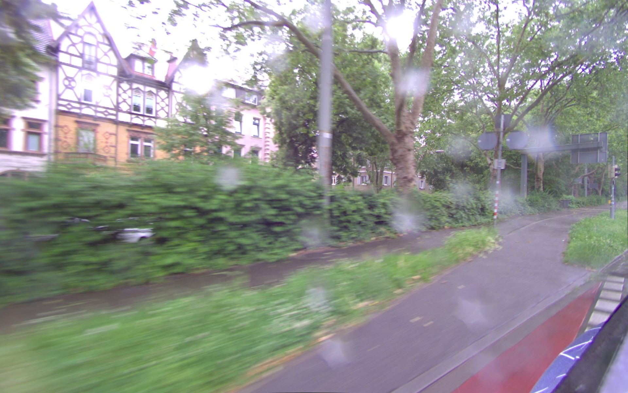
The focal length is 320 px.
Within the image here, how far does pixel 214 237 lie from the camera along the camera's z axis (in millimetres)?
6131

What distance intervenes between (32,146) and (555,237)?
101 feet

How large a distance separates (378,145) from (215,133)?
497 inches

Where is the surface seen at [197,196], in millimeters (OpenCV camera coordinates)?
(-2091, 79, 6046)

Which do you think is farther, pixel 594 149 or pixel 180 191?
pixel 594 149

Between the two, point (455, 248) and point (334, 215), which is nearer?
point (455, 248)

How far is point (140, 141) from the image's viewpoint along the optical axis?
28.1 m

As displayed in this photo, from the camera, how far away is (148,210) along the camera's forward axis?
513 centimetres

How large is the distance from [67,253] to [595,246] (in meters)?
10.6

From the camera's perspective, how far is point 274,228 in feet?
23.2

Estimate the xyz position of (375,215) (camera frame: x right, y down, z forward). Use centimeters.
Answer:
(211, 70, 1035)

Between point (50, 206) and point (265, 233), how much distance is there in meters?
3.69

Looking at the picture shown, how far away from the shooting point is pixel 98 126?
83.7ft

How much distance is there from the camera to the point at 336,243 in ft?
27.2

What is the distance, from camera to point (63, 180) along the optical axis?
4750 millimetres

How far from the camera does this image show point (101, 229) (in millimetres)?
4932

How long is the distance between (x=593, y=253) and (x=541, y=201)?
20.2m

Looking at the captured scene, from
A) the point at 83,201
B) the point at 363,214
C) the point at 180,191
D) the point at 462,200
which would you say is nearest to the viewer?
the point at 83,201

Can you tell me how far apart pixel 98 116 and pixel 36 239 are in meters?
24.4

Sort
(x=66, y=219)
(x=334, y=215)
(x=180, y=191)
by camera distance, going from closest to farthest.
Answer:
(x=66, y=219), (x=180, y=191), (x=334, y=215)

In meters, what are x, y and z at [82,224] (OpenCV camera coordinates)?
(-3.18, 0.43, 4.54)

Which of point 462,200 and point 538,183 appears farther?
point 538,183

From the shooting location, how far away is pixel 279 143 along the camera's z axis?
26939 mm
